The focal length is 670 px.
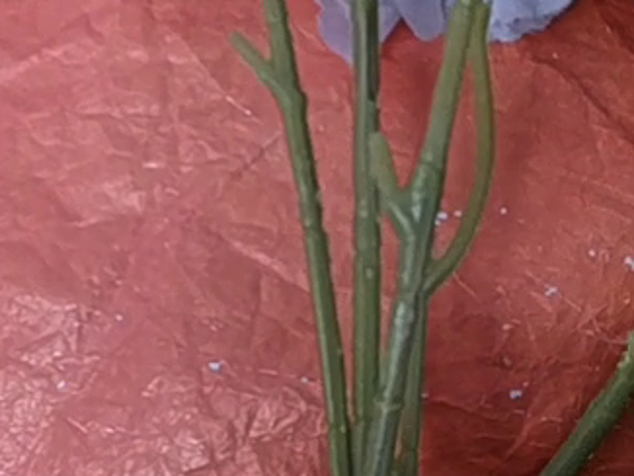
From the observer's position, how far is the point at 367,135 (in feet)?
0.300

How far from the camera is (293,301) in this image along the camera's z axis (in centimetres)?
10.6

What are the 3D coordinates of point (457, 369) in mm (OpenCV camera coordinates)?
(22, 20, 100)

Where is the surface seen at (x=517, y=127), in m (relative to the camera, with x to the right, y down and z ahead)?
(0.032, -0.018, 0.102)

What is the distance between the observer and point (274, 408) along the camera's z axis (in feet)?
0.341

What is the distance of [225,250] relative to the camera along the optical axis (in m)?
0.109

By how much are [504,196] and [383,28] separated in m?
0.033

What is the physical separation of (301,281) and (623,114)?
0.059 meters

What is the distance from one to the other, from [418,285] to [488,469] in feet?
0.114

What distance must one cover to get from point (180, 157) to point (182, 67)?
0.016m

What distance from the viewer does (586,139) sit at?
0.100 metres

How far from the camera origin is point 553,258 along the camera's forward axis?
9.9 cm

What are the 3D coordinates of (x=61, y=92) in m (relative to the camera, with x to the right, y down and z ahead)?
(-0.048, -0.028, 0.117)

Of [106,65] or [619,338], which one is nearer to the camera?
[619,338]

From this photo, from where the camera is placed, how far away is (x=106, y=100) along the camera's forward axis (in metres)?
0.115

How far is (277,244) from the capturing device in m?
0.107

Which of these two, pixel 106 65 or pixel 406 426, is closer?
pixel 406 426

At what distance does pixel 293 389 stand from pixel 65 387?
4.2 centimetres

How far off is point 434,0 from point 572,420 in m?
0.069

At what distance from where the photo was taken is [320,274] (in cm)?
10.0
